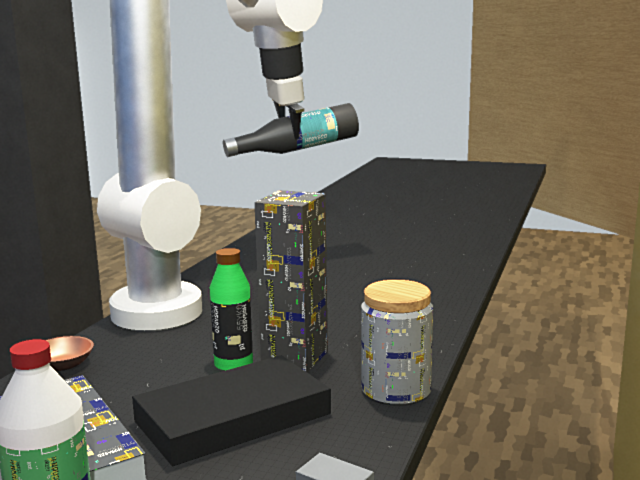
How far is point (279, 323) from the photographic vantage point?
96.3cm

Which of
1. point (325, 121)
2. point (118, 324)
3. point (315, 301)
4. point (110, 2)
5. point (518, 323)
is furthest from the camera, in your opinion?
point (518, 323)

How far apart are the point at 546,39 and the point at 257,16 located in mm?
4617

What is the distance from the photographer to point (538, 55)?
544.9 centimetres

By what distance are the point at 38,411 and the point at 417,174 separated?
1.714 m

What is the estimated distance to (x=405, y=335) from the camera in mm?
854

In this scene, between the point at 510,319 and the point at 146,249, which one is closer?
the point at 146,249

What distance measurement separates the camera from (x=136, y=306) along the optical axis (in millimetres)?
1112

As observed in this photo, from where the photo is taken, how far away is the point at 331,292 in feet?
4.130

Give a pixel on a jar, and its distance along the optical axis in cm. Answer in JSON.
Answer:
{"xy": [397, 342], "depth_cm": 85.6}

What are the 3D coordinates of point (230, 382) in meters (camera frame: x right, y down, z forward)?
(-0.102, 0.163, 0.878)

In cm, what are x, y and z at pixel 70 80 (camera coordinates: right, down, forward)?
(-73.3, -46.9, 225.9)

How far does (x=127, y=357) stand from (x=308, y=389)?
297 mm

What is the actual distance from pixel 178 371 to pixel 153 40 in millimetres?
444

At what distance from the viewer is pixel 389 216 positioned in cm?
174.1

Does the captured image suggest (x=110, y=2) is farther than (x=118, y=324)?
No

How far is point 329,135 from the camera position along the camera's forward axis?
51.48 inches

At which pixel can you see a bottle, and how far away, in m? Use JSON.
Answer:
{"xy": [309, 135], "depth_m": 1.292}

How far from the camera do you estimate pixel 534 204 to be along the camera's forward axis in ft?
18.685
